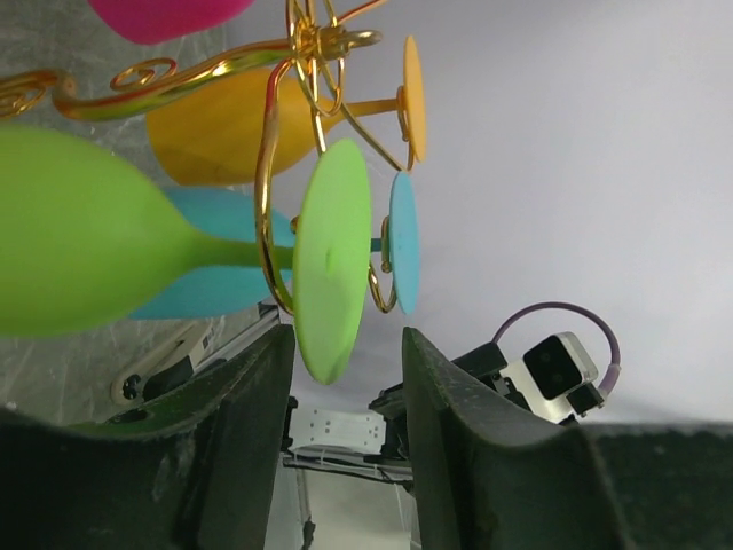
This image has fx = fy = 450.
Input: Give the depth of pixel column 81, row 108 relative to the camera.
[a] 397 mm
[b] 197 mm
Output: [b] 197 mm
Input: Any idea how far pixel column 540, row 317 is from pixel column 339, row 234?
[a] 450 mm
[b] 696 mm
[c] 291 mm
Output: [b] 696 mm
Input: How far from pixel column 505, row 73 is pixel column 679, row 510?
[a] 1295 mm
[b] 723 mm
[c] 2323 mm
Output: [b] 723 mm
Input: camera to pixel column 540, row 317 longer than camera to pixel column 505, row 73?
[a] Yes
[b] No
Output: [a] Yes
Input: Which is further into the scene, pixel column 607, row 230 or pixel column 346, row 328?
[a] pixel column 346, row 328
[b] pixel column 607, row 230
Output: [b] pixel column 607, row 230
